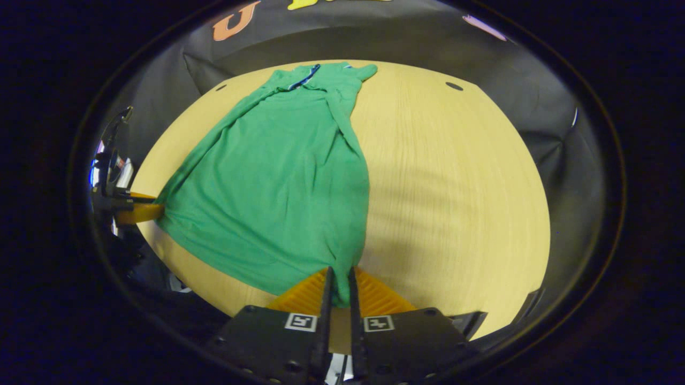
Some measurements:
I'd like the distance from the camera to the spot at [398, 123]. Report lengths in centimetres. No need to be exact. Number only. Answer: 21
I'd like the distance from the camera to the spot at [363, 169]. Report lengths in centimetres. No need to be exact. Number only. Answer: 17
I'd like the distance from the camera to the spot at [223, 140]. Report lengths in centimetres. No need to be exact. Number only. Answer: 21
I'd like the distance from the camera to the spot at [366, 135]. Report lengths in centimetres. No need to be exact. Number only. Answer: 20
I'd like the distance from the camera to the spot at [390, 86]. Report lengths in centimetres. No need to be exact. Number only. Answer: 27
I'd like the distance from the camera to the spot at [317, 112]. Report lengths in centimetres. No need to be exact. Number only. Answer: 23
